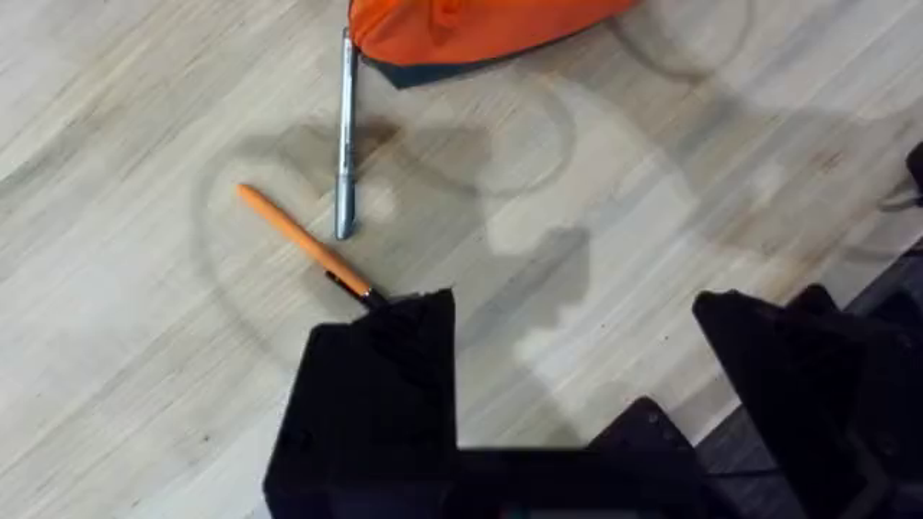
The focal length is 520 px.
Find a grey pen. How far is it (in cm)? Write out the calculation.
Pixel: (343, 208)
Edges: (344, 238), (348, 29)
Size in pixels = √((348 - 344)² + (238 - 29)²) = 209 px
Actual size ≈ 14.2 cm
Distance from the camera = focal length · actual size / size in pixels = 520 · 14.2 / 209 = 35.3 cm
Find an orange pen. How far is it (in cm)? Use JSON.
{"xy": [343, 276], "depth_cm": 37.1}
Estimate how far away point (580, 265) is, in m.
0.411
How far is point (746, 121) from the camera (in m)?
0.418
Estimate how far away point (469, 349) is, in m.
0.404
